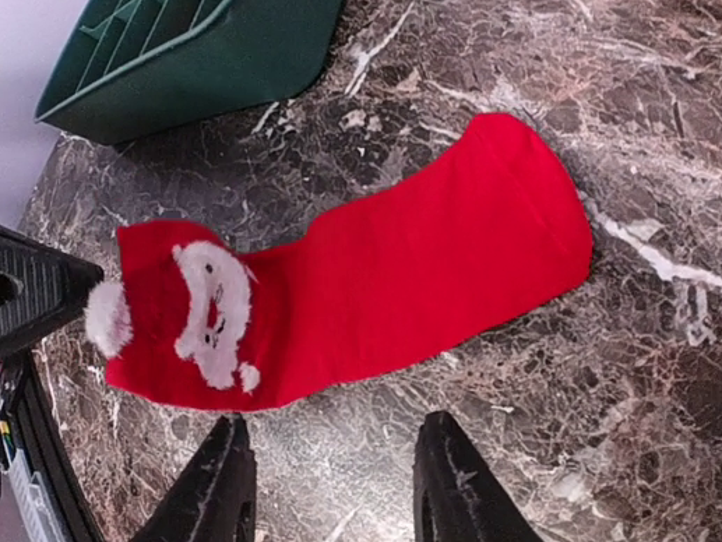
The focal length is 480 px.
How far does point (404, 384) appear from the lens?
0.630 feet

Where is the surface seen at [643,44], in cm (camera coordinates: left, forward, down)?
(-12.5, 17.0, -9.9)

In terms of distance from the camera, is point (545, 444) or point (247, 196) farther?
point (247, 196)

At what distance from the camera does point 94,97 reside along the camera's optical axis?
0.952ft

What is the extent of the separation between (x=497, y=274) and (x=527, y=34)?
12.1 centimetres

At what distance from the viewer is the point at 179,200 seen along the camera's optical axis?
0.319 meters

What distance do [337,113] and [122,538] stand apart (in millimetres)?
308

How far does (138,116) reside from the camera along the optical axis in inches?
12.79

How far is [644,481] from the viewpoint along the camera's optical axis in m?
0.133

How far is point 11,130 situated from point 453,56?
0.629m

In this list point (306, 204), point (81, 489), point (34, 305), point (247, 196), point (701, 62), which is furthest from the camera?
point (81, 489)

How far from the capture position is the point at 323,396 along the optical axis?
0.211 metres

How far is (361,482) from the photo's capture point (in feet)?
0.620

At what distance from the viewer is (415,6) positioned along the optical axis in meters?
0.248

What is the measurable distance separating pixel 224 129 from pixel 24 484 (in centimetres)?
39.1

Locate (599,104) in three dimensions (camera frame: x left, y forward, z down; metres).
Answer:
(-0.101, 0.176, -0.069)

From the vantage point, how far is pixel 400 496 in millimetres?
178

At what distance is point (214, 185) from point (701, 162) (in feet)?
0.892

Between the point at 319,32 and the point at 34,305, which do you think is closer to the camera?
the point at 34,305

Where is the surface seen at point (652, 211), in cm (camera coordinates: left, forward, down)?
(-10.9, 15.5, -2.2)

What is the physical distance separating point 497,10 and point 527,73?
0.047 m

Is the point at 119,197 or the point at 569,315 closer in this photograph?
the point at 569,315

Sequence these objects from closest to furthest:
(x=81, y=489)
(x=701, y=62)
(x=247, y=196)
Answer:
(x=701, y=62), (x=247, y=196), (x=81, y=489)
